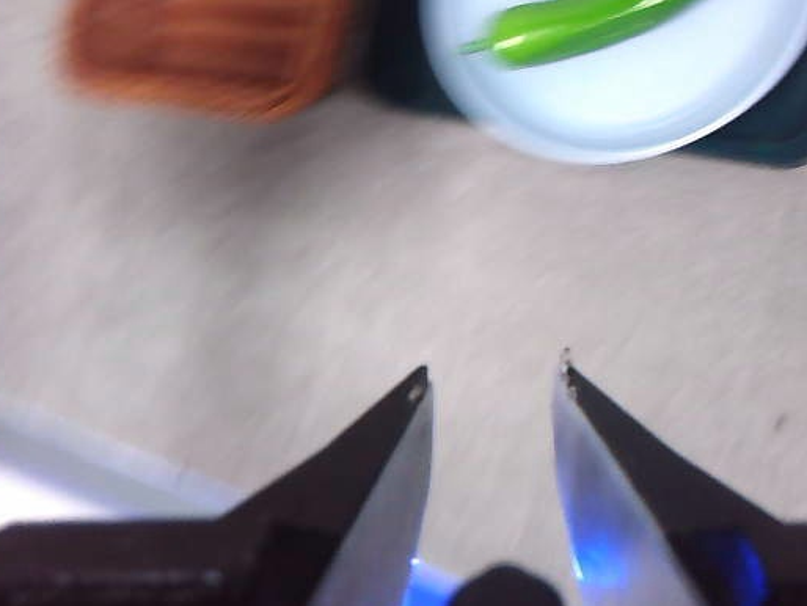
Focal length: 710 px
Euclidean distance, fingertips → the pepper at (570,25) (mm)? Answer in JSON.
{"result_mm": 277}

